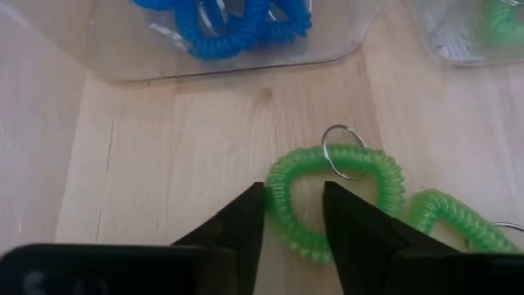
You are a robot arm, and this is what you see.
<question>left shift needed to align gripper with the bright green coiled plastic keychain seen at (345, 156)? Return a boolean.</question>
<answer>false</answer>
